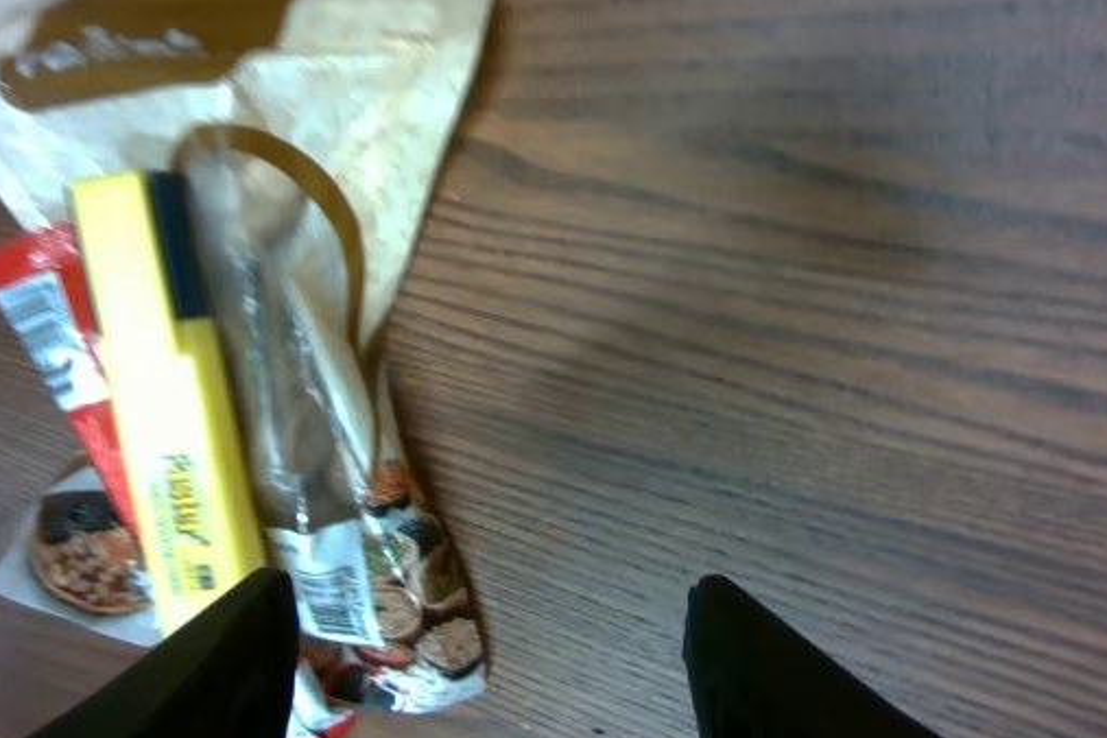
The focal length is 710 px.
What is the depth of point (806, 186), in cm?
14.3
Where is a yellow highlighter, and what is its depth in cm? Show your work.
Pixel: (162, 359)
Opposite edges: (115, 410), (226, 386)
Size in the image = √((226 - 115)² + (410 - 386)²) = 114 px
Real size ≈ 2.4 cm
Depth = focal length × real size / size in the image = 710 × 2.4 / 114 = 14.9 cm
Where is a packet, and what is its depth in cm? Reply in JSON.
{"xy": [265, 75], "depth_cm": 14.4}
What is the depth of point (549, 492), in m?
0.180
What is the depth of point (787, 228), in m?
0.146
